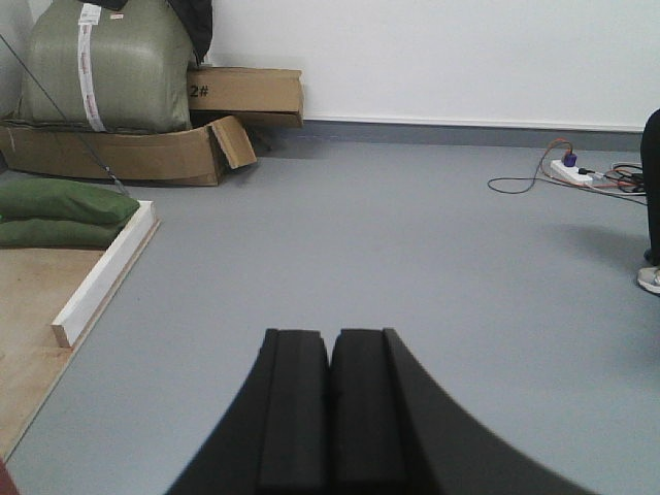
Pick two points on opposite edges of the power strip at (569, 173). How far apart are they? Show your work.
Actual size ≈ 19.0 cm
Edge pixels: (550, 165), (591, 182)
Size in the image = √((591 - 550)² + (182 - 165)²) = 44 px
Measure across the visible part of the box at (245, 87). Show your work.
Actual size ≈ 25.6 cm
Edge pixels: (244, 123), (246, 68)
Size in the image = √((246 - 244)² + (123 - 68)²) = 55 px
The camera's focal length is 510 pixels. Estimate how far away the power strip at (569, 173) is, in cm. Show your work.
Distance from the camera = focal length · actual size / size in the image = 510 · 19.0 / 44 = 220.2 cm
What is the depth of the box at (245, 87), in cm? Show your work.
Distance from the camera = focal length · actual size / size in the image = 510 · 25.6 / 55 = 237.4 cm
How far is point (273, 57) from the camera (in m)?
2.435
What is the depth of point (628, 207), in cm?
206.6
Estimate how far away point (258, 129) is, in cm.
255.7
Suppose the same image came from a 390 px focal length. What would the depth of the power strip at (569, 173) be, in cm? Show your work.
Distance from the camera = focal length · actual size / size in the image = 390 · 19.0 / 44 = 168.4 cm
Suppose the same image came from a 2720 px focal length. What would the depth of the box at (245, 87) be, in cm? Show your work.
Distance from the camera = focal length · actual size / size in the image = 2720 · 25.6 / 55 = 1266.0 cm
